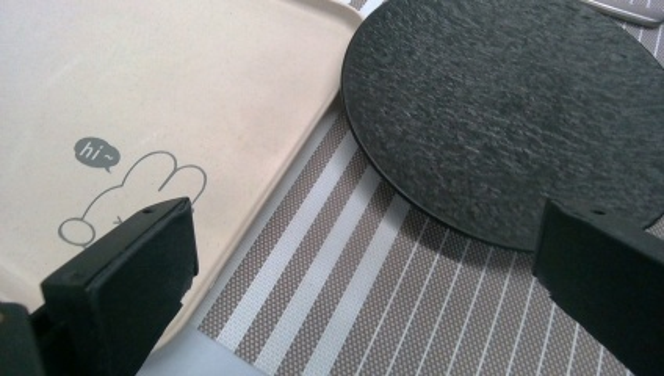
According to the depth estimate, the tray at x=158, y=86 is 23 cm from the camera.
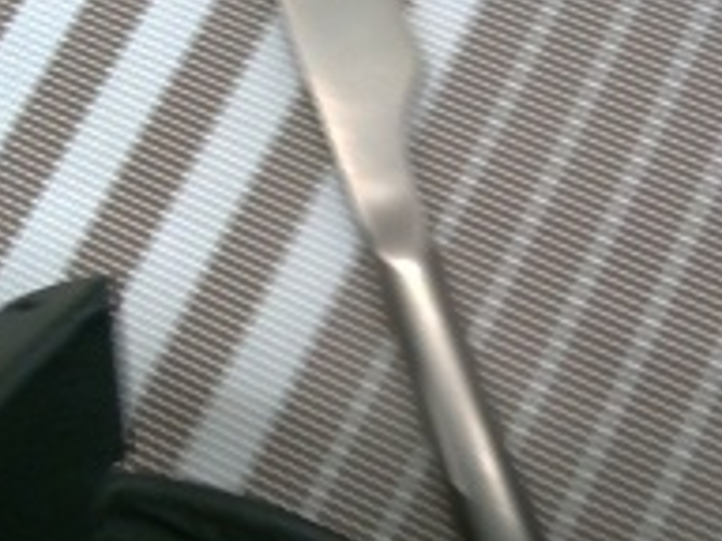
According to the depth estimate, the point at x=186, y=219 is 15 cm from the camera.
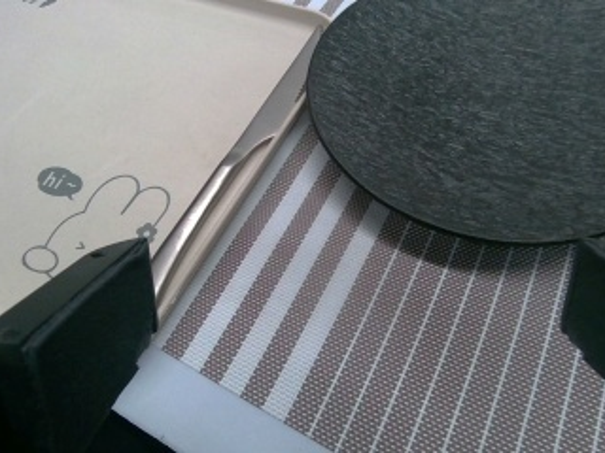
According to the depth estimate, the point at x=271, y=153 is 24 cm from the camera.
